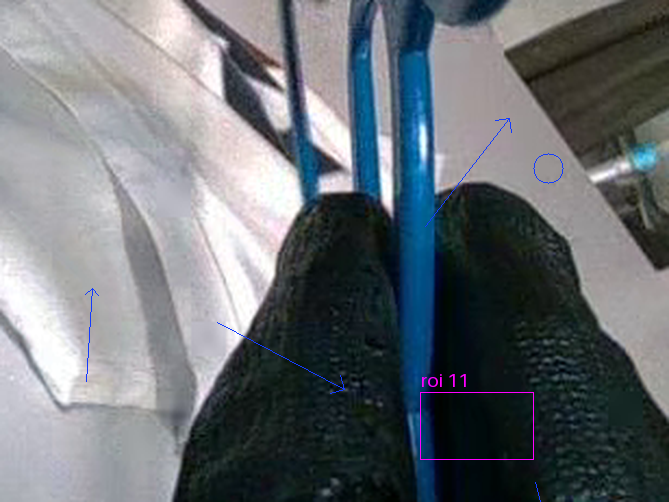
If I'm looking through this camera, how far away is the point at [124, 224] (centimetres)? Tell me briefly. It's about 28.8 cm away.
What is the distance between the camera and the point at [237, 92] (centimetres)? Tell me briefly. The point at [237, 92] sits about 32.7 cm away.
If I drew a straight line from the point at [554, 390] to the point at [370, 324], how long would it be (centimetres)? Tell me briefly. Just about 1.5 cm.
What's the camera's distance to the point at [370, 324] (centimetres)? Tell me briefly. The camera is 7.0 cm from the point at [370, 324].
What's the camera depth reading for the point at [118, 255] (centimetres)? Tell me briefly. The point at [118, 255] sits about 29.2 cm away.
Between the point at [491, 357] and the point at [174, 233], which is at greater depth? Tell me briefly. The point at [174, 233] is the more distant one.
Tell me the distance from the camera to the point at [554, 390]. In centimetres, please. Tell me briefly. About 6.5 cm.
